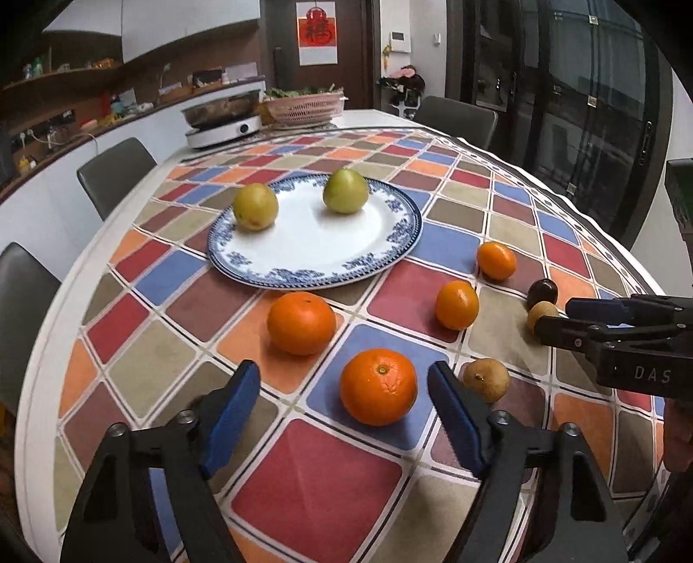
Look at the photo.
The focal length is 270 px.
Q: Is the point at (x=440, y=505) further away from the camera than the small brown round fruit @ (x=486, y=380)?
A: No.
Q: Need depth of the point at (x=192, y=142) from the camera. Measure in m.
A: 0.597 meters.
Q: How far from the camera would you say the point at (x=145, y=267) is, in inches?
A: 9.3 inches.
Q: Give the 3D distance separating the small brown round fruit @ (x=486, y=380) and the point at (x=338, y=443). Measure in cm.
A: 8.5 centimeters.
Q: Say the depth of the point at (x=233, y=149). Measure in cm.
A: 57.3 centimeters.
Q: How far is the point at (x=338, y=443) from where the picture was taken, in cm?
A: 12.4 centimeters.
